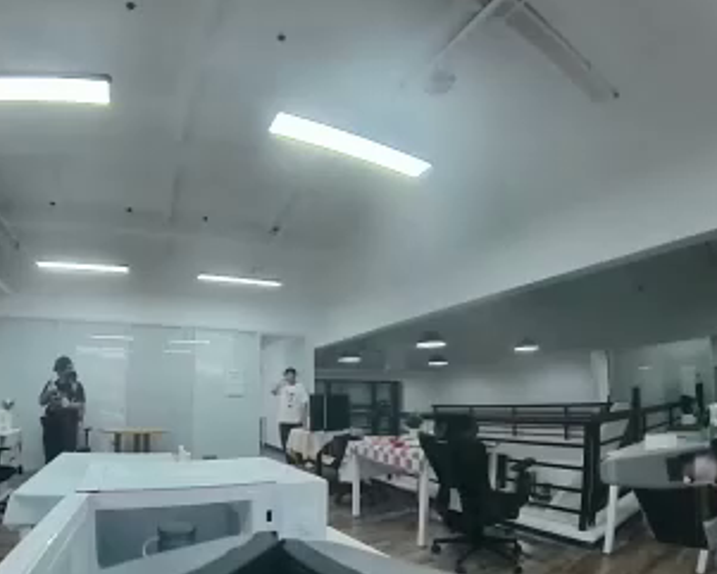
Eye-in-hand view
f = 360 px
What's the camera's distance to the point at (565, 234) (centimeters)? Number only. 312.6
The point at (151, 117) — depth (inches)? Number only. 126.6
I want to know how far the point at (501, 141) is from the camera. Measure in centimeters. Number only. 369.0
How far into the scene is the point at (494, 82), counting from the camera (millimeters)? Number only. 3181
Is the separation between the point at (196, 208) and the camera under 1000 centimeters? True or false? true
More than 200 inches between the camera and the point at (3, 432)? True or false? false
